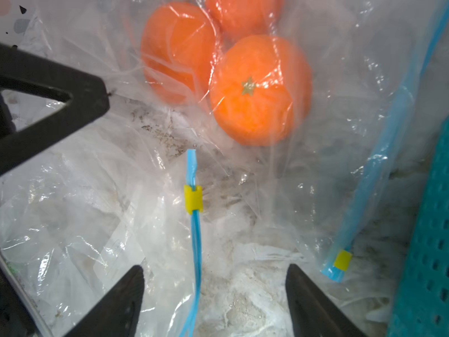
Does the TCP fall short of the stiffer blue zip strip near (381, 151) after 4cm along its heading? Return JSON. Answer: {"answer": true}
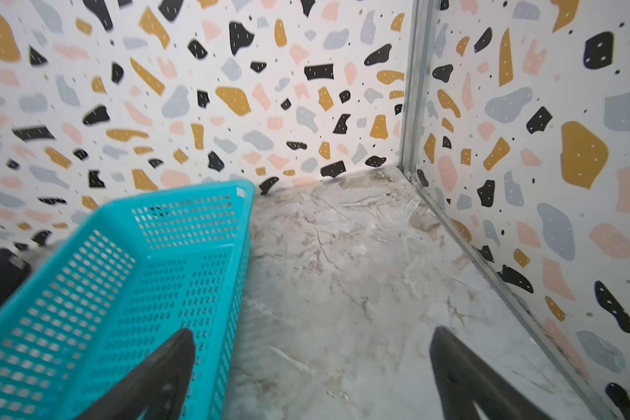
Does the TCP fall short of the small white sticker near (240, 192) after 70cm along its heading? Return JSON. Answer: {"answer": false}
